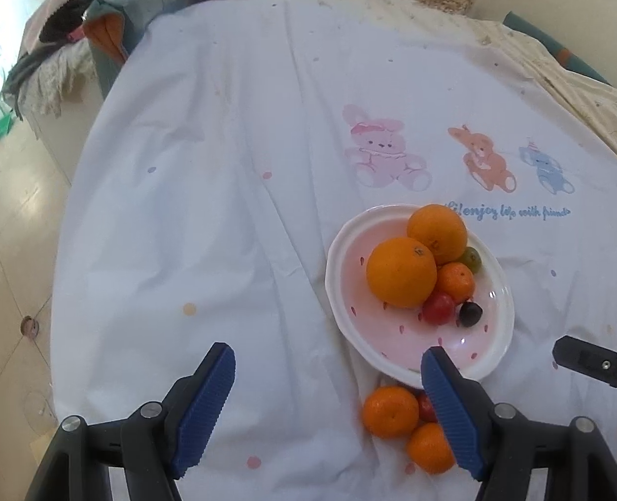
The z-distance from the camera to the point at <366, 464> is 18.6 centimeters.
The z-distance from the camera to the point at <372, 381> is 22.5 centimeters.
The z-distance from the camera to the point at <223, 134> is 33.9 centimeters.
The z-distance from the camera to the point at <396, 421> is 18.7 centimeters.
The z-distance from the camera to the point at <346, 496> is 16.9 centimeters.
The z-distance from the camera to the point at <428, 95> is 46.5 centimeters.
